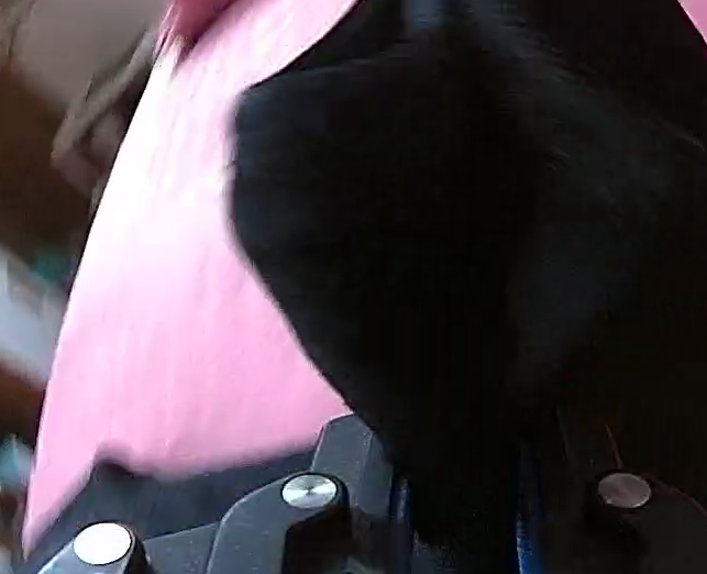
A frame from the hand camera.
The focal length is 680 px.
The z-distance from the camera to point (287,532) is 0.08 metres.
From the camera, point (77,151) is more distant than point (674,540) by 2.00 metres.
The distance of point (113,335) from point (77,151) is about 1.57 metres.
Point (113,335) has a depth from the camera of 0.72 metres.
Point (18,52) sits 2.04 metres from the camera.
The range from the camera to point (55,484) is 0.65 metres.
